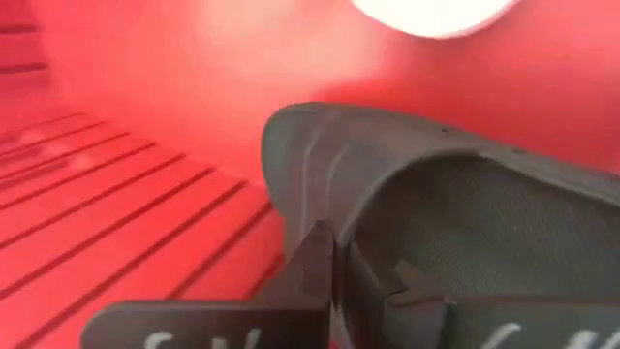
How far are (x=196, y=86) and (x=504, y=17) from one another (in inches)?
7.54

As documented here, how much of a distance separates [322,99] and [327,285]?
5.66 inches

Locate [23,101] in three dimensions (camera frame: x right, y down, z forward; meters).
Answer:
(-0.238, -0.062, 0.260)

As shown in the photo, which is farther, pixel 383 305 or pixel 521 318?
pixel 383 305

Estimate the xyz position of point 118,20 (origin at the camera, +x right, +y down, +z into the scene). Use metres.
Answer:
(-0.144, -0.118, 0.236)

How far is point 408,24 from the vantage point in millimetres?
132

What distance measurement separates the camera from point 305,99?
194 millimetres

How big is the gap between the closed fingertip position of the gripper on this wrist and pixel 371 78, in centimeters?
9.9

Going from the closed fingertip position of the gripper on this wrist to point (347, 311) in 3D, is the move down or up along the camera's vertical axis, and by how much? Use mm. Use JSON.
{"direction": "down", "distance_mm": 20}

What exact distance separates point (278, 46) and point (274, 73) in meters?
0.016

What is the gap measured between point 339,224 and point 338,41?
4.60 inches

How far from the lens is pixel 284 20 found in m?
0.181

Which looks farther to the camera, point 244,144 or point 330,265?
point 244,144

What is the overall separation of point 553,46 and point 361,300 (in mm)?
138

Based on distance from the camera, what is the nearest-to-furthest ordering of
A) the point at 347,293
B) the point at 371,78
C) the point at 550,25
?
1. the point at 347,293
2. the point at 550,25
3. the point at 371,78

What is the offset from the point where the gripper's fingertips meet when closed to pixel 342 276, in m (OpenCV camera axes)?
(-0.001, 0.011, -0.018)

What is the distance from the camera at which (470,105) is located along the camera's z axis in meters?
0.155

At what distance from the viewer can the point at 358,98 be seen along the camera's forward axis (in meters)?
0.179

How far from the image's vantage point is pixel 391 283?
0.064 m

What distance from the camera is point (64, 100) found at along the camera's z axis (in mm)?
290

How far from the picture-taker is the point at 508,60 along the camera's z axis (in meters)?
0.142

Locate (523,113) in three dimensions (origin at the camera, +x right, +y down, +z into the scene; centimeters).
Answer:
(10.2, -2.9, 14.7)

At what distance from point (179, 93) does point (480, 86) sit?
20.1 centimetres

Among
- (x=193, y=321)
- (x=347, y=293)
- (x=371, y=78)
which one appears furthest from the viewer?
(x=371, y=78)

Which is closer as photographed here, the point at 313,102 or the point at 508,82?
the point at 508,82

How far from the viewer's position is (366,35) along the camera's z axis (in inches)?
6.47

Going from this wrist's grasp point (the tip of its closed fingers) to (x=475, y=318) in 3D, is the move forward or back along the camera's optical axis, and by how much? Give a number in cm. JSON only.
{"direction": "back", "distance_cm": 7.4}
